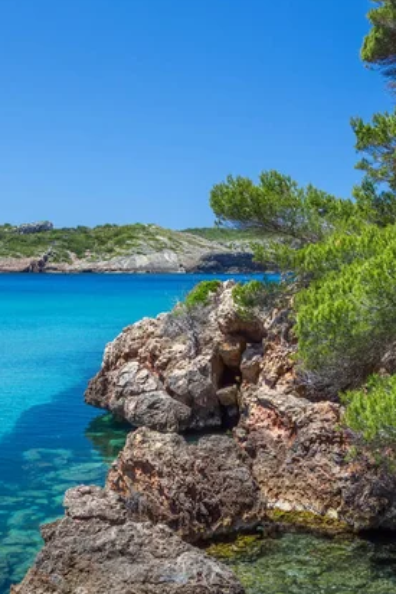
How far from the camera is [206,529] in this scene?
410 inches

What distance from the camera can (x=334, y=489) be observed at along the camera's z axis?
11055mm

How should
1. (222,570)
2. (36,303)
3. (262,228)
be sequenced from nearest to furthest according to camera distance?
1. (222,570)
2. (262,228)
3. (36,303)

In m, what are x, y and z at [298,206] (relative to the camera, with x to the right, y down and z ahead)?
(2.05, -1.83, 14.06)

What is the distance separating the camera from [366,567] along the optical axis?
9181mm

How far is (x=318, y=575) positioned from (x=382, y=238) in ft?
15.2

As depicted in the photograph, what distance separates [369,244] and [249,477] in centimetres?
406

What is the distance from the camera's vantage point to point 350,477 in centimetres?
1093

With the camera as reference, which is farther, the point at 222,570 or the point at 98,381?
the point at 98,381

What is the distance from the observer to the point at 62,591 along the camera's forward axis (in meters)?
8.08

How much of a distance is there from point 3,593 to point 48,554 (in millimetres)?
1092

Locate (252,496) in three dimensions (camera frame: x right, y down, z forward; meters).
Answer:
(0.84, 3.05, 10.76)

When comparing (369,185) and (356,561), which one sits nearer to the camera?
(356,561)

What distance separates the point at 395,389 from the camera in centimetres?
766

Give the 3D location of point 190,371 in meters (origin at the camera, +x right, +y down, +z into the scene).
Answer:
(-0.18, 1.95, 18.46)

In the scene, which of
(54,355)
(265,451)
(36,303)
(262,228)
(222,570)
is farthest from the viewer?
(36,303)

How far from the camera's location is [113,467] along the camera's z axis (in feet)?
40.5

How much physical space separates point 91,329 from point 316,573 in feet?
126

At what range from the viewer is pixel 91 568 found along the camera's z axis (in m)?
8.26

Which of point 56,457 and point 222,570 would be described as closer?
point 222,570

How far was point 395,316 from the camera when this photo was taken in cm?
824

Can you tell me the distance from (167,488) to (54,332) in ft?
113

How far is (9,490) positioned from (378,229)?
8.65 meters
